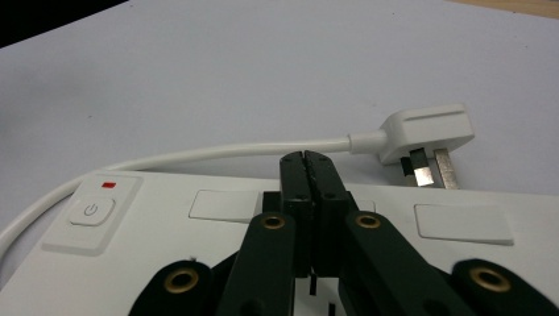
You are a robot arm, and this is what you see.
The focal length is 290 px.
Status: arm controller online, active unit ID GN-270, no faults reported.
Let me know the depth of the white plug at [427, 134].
Approx. 12.2 centimetres.
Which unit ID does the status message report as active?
The active unit ID is GN-270.
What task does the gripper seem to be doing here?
It seems to be working with the white power strip, though exactly what it is about to do isn't clear.
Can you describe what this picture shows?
A black gripper is positioned over a white power strip, with a white cable and plug lying on a pale surface behind it.
